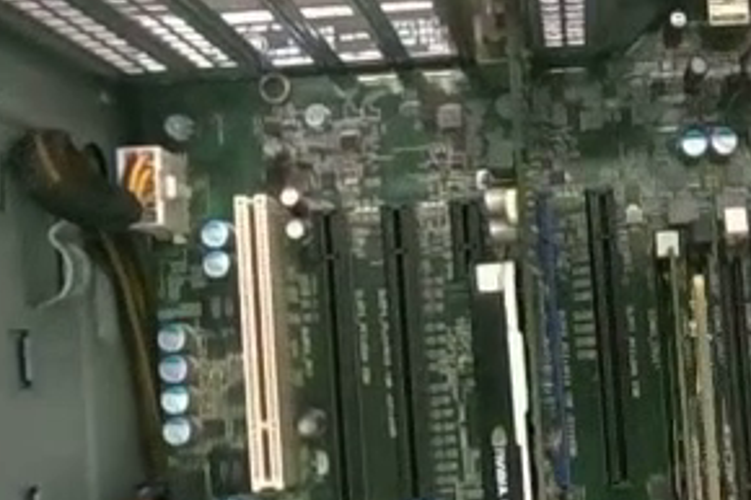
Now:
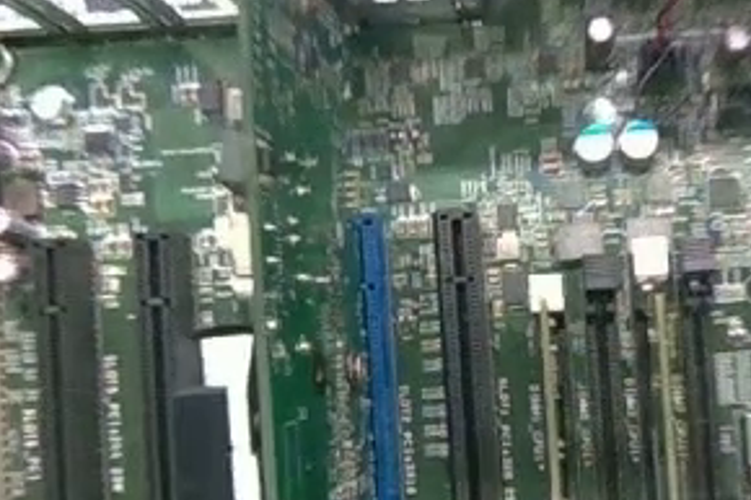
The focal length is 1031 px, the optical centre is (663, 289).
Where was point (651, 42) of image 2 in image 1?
[734, 75]
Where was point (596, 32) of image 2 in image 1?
[696, 67]
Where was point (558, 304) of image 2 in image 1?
[674, 253]
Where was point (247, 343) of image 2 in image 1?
[510, 266]
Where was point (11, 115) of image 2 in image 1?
[288, 124]
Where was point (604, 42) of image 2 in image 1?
[700, 74]
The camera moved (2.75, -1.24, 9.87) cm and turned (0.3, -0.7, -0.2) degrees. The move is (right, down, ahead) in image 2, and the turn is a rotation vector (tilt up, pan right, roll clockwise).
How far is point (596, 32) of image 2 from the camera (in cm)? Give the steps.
In image 1: (696, 67)
Lens distortion: small
Corrected for the turn = (696, 67) rotated by (-0.3, 0.7, 0.2) degrees = (709, 73)
Disparity in x = 709 − 596 = 113 px
Pixels from centre = 709 − 663 = 46 px
Depth = (focal length × move right − pixels from centre × move ahead) ÷ disparity = (1031 × 2.75 − 46 × 9.87) ÷ 113 = (2835.25 − 454.02) ÷ 113 = 2381.23 ÷ 113 = 21.1 cm
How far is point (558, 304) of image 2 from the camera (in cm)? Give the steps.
In image 1: (674, 253)
Lens distortion: small
Corrected for the turn = (674, 253) rotated by (-0.3, 0.7, 0.2) degrees = (687, 258)
Disparity in x = 687 − 558 = 129 px
Pixels from centre = 687 − 663 = 24 px
Depth = (focal length × move right − pixels from centre × move ahead) ÷ disparity = (1031 × 2.75 − 24 × 9.87) ÷ 129 = (2835.25 − 236.88) ÷ 129 = 2598.37 ÷ 129 = 20.1 cm
